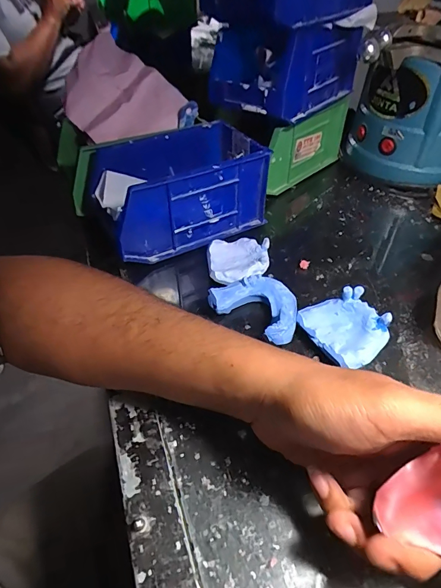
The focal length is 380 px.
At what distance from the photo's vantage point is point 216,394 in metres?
0.23

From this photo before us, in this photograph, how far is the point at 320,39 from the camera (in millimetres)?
386

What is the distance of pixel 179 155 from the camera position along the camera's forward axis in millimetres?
424

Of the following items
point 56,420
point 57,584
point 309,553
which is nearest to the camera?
point 309,553

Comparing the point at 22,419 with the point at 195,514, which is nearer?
the point at 195,514

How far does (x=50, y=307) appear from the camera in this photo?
0.847ft

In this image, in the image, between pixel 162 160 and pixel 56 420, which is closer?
pixel 162 160

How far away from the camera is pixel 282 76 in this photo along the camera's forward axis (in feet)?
1.22

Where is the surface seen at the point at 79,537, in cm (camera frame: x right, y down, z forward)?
(-17.4, 30.2, 47.4)

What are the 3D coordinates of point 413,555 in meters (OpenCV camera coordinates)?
(0.087, 0.118, 0.172)

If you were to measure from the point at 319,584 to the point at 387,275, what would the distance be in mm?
270

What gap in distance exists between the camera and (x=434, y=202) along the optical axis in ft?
1.51

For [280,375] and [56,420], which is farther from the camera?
[56,420]

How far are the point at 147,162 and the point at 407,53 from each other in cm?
29.4

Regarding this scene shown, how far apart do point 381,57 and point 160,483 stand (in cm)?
45.0

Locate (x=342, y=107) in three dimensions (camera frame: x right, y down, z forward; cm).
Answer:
(15.5, -23.9, 48.9)

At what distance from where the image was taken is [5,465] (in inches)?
41.01

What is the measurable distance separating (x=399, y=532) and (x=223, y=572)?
97 mm

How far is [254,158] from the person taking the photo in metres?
0.38

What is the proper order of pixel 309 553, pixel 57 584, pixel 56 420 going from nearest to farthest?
pixel 309 553, pixel 57 584, pixel 56 420

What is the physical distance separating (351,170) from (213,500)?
45.5 cm

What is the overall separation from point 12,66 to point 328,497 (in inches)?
56.09

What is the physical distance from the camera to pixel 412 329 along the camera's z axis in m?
0.33
